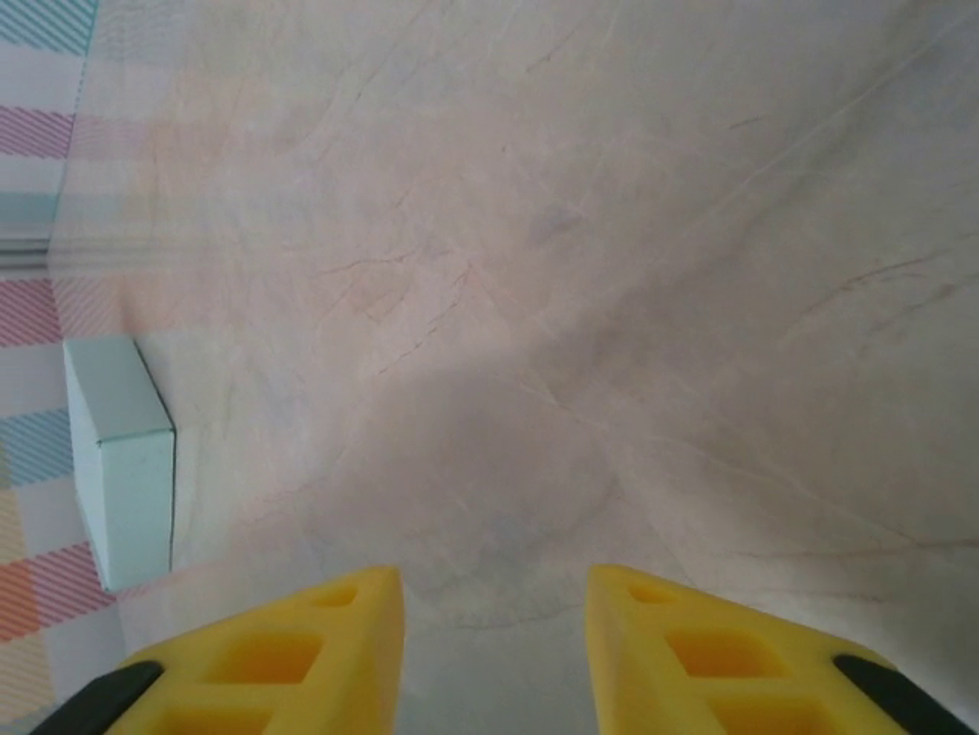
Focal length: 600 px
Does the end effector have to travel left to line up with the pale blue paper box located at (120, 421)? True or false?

true

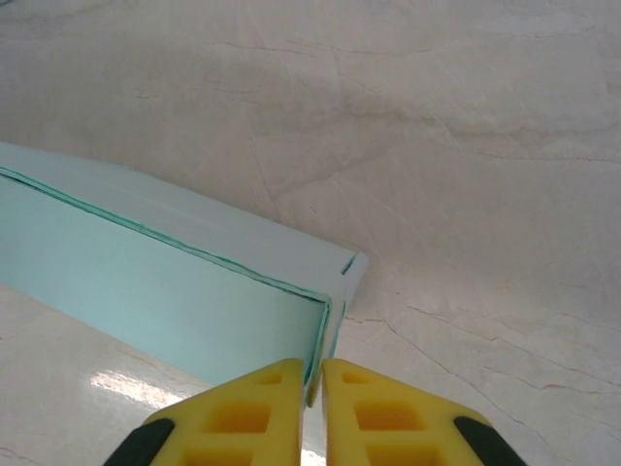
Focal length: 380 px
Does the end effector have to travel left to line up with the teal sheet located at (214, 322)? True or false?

true

